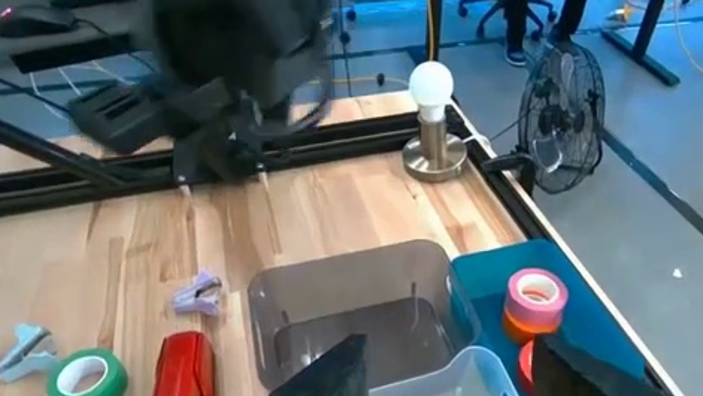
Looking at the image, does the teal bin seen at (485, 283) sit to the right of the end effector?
Yep
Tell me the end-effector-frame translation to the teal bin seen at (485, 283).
Right 2.8 in, down 5.9 in and forward 16.1 in
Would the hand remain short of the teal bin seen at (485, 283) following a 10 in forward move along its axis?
Yep
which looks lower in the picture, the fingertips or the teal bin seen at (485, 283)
The fingertips
